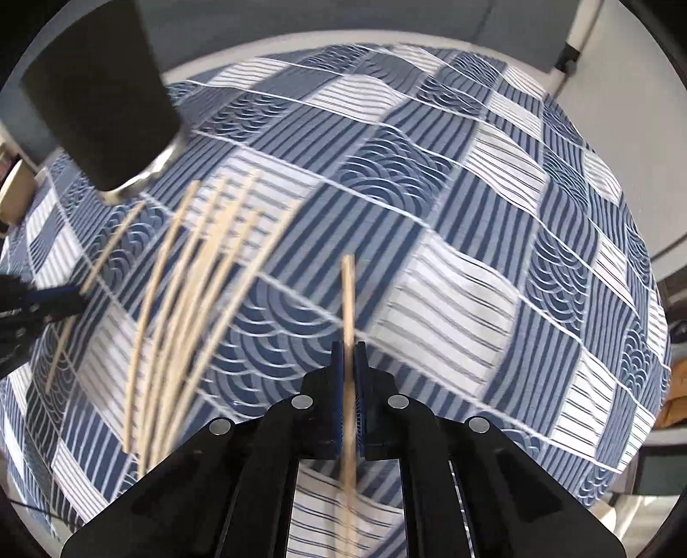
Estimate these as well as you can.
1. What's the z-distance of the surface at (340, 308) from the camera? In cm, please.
about 13.8 cm
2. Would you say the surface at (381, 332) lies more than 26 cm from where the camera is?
no
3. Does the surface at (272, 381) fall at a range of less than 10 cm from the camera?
no
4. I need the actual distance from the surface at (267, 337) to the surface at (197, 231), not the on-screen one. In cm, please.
about 8.4 cm
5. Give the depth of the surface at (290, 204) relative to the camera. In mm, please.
about 158 mm
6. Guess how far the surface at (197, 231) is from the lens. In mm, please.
about 150 mm
